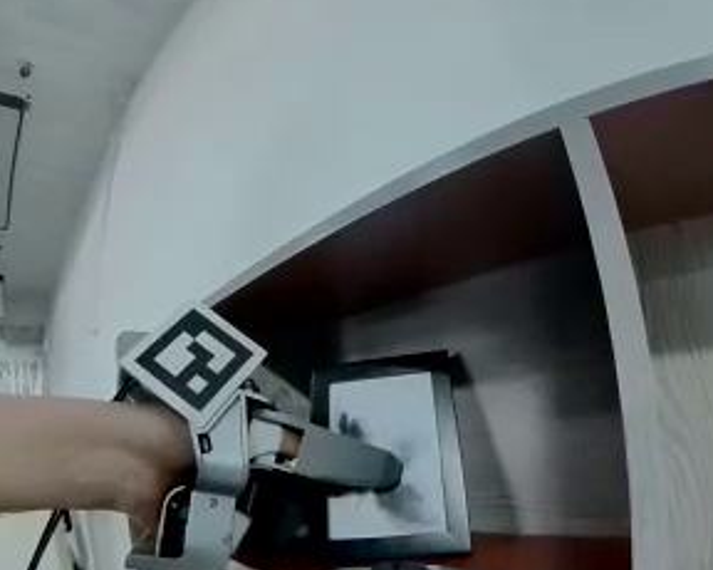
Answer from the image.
How far does the divider near 632,395 lie from the point of view of this shot, in centimeters? Leave out the unit.
9.6
Find which of point 677,402 and point 424,439 lies farther from the camera.
point 424,439
Point 677,402 from the divider near 632,395, distance, in centimeters? Leave out the unit.
13.4
